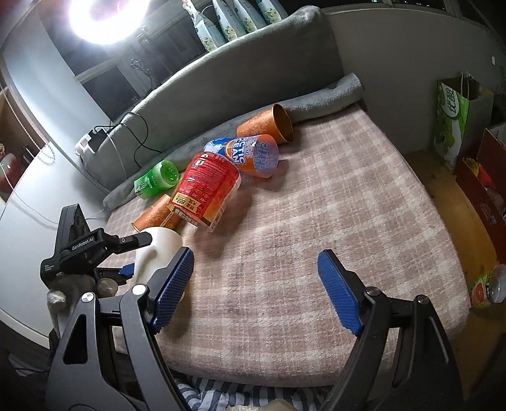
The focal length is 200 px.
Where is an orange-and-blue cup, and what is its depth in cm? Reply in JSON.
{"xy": [253, 155], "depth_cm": 25.7}
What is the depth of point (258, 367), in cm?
14.0
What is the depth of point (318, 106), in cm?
30.2
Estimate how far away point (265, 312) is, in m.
0.178
